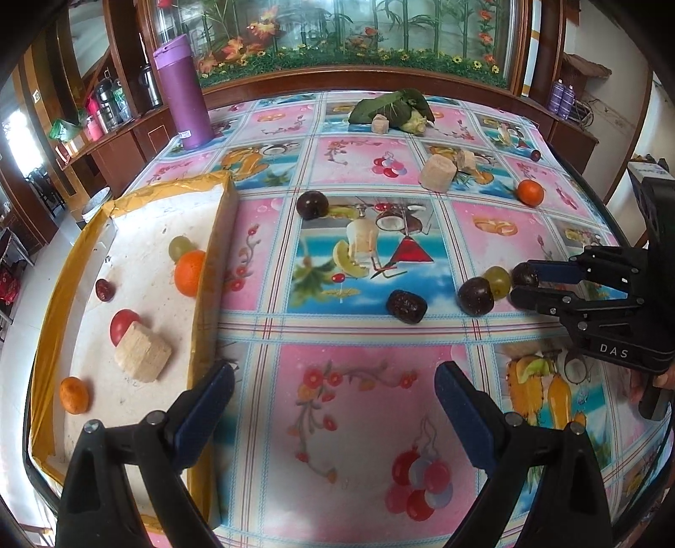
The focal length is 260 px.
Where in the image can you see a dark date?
(406, 306)

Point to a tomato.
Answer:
(122, 326)

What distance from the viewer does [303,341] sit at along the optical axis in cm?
16.3

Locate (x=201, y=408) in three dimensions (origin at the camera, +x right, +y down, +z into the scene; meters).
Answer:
(-0.048, 0.043, 0.078)

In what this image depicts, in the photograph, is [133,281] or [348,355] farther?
[133,281]

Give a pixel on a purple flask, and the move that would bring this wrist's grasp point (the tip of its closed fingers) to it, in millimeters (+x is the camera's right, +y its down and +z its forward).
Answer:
[183,92], offset (-240, -352, 141)

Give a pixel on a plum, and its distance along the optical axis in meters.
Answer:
(311,204), 0.209 meters

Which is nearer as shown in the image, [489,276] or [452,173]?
[489,276]

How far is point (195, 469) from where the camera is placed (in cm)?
9.3

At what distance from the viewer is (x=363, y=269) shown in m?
0.191

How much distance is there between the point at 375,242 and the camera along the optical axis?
20.5 centimetres

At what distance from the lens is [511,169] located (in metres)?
0.279

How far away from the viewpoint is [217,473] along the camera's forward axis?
0.376 feet

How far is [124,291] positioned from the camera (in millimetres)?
191

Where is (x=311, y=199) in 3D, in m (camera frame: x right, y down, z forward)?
(-0.019, -0.077, 0.209)

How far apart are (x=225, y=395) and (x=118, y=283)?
20.3 centimetres

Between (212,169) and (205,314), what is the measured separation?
0.250 metres

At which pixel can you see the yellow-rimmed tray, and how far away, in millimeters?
(211,269), 159 millimeters

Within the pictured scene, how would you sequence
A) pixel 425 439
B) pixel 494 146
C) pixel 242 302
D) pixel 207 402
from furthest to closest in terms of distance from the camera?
1. pixel 494 146
2. pixel 242 302
3. pixel 425 439
4. pixel 207 402

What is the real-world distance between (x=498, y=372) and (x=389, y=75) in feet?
4.028

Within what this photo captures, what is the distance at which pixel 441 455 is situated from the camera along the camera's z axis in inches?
4.61

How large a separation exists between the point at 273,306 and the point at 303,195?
10.0 cm
